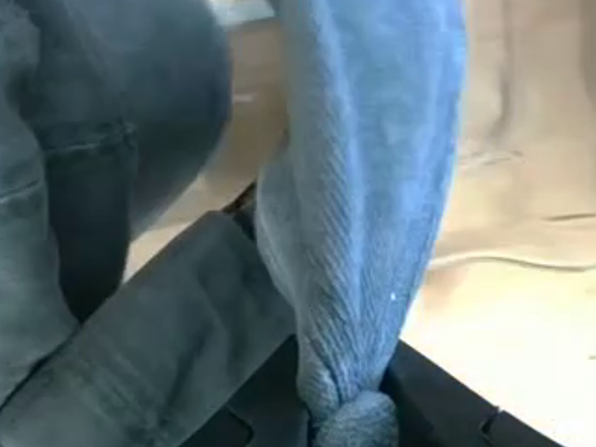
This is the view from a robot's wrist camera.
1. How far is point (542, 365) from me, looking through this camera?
Around 358 millimeters.
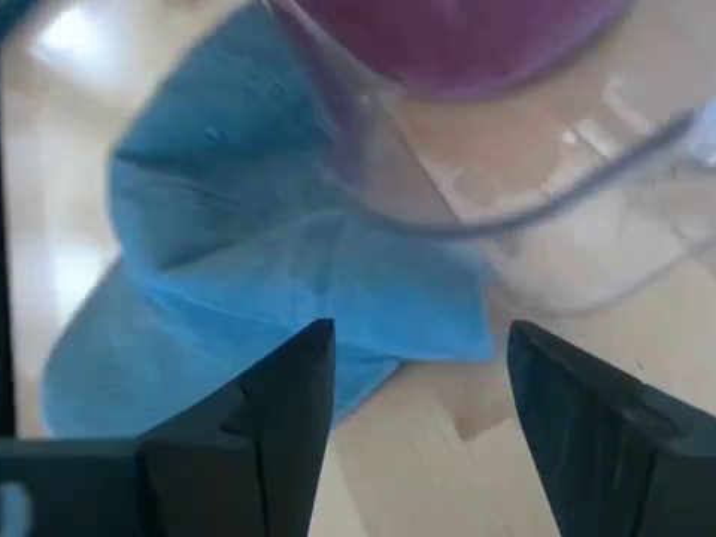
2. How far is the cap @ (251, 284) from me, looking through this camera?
Around 184 millimeters.
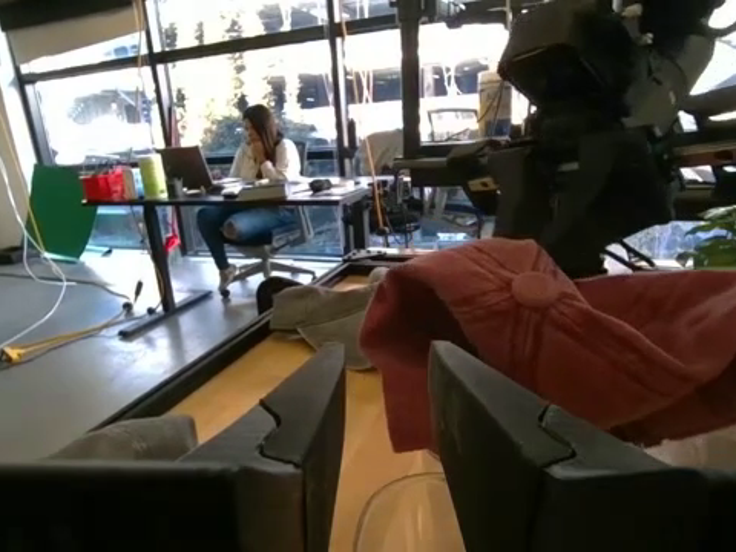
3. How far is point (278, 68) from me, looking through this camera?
Around 3563 millimeters.
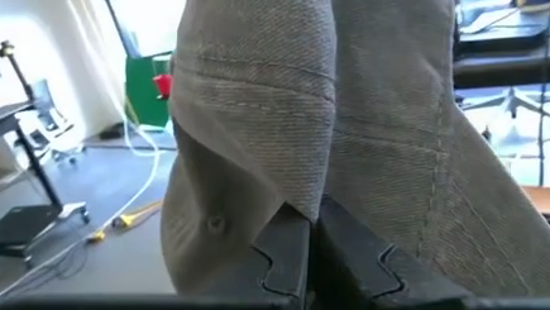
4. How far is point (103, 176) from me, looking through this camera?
Around 3932 millimeters.
